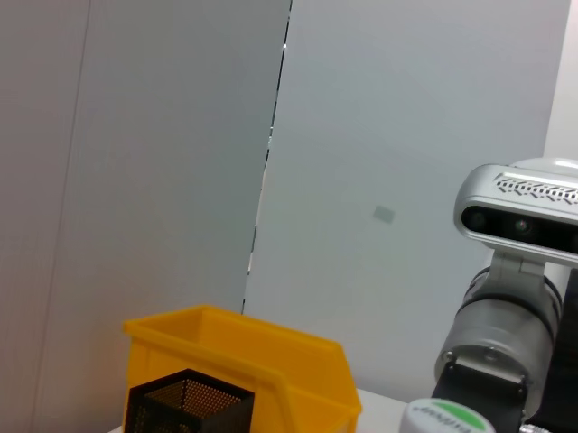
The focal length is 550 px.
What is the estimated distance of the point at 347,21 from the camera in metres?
0.82

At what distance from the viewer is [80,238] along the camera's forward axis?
537mm

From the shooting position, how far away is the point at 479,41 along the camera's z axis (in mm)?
772

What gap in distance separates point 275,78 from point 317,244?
0.26m

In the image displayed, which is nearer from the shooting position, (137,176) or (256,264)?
(137,176)

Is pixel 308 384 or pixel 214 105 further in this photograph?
pixel 214 105

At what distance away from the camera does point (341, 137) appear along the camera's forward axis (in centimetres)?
82.7

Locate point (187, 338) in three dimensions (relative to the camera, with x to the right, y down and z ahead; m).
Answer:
(-0.109, 0.138, 0.631)

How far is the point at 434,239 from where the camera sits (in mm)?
801

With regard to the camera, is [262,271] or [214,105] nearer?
[214,105]

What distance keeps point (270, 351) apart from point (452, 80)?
0.46 metres

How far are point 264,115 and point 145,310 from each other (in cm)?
34.4

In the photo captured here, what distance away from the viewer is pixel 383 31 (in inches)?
31.67

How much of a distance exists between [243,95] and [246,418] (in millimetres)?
463

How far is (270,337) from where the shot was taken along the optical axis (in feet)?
2.02

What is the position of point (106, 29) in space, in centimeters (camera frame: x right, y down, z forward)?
(-16.5, -17.8, 51.9)

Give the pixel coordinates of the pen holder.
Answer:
(185, 407)

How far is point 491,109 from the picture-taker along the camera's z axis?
0.77m
